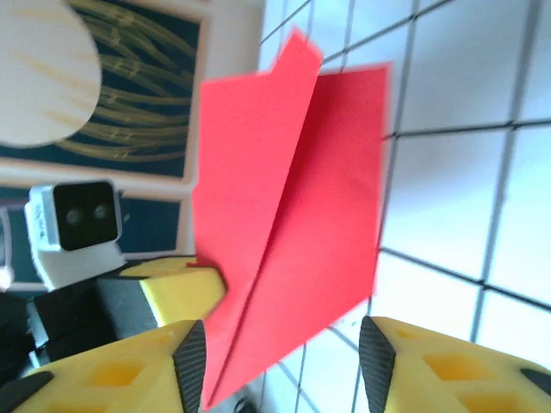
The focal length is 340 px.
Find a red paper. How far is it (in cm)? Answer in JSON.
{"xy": [286, 204], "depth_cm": 15.4}
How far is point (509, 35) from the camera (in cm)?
21.1
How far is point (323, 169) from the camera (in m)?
0.145
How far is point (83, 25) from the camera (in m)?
0.584
